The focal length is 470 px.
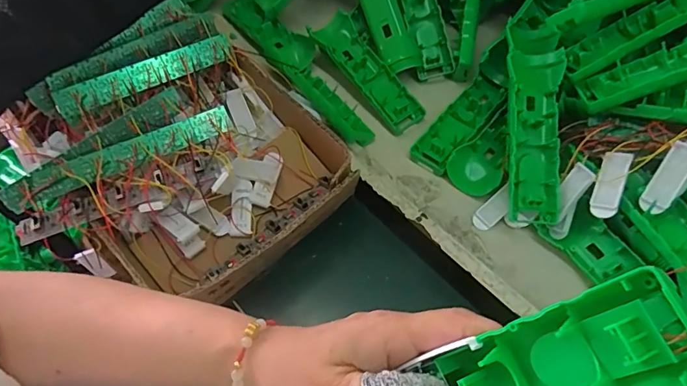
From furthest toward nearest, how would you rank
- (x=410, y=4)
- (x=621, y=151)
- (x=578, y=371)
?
(x=410, y=4)
(x=621, y=151)
(x=578, y=371)

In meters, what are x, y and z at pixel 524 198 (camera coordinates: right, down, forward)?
(0.156, 0.005, 0.411)

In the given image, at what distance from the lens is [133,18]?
0.449 m

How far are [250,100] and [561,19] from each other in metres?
0.302

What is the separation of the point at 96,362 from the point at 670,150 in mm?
411

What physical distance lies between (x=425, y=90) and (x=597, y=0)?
182 mm

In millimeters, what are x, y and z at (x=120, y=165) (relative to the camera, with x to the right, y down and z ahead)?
(-191, -24, 404)

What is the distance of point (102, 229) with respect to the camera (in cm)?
38.4

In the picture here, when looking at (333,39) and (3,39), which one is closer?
(3,39)

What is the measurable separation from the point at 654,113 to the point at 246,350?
36.0 centimetres

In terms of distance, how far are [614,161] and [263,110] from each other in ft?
1.082

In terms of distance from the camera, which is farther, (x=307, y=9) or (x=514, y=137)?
(x=307, y=9)

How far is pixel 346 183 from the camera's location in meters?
0.409

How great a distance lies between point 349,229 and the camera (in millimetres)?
470

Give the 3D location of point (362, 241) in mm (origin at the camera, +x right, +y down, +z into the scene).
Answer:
(19, 49, 472)

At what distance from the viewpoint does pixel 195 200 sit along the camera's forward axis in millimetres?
410

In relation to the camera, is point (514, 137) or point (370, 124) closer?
point (514, 137)

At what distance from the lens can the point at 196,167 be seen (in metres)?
0.402

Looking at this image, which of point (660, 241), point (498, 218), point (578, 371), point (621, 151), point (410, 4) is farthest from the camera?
point (410, 4)

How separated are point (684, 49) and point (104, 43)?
49.5 centimetres

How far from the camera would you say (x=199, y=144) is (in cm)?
42.2

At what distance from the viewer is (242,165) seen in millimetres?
460

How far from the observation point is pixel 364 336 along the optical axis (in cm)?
21.7
